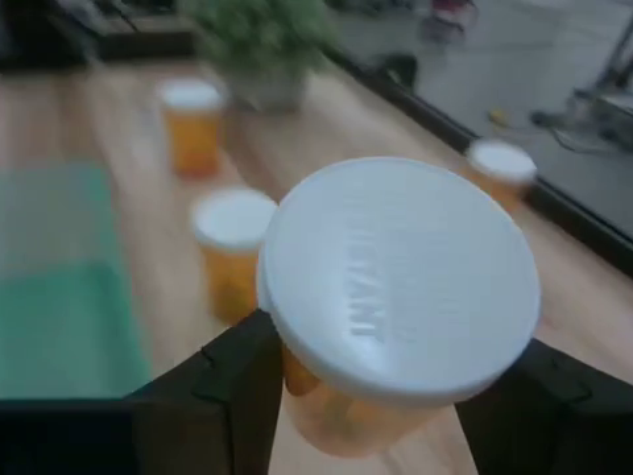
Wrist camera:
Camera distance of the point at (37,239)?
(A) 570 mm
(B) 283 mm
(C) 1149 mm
B
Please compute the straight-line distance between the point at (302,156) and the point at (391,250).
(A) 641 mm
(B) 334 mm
B
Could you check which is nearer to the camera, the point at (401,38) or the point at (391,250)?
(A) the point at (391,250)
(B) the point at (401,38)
A
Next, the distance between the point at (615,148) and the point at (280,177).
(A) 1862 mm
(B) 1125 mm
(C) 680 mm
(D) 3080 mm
D
